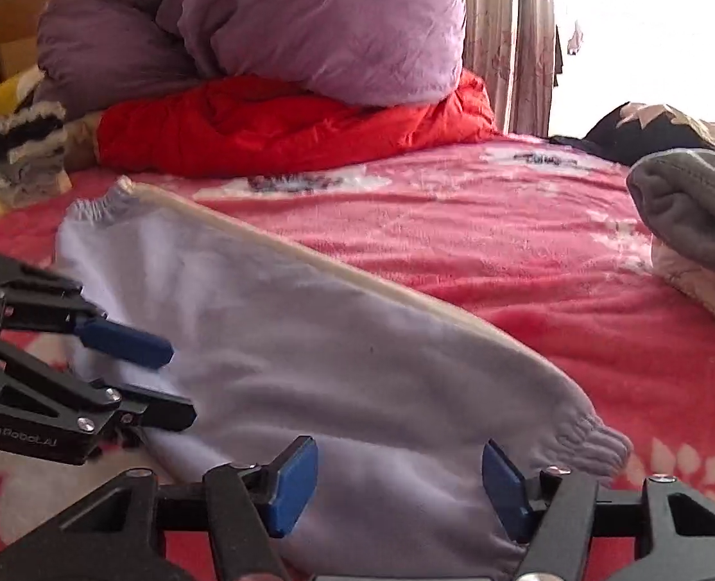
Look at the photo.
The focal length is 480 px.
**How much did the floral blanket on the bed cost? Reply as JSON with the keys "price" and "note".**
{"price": null, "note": "The photo doesn't show what the blanket cost."}

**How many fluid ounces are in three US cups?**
Three US cups hold 24 US fluid ounces.

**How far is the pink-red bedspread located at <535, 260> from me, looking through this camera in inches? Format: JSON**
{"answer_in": 13.7}

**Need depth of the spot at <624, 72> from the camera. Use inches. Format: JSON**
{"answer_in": 100.6}

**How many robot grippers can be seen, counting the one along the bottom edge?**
Two robot grippers can be seen.

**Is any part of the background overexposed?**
Yes, the area at the top right is washed out to white by bright light.

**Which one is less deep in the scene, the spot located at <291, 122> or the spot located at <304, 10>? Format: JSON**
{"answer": "spot located at <304, 10>"}

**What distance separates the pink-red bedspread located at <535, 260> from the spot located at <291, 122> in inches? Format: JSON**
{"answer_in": 16.6}

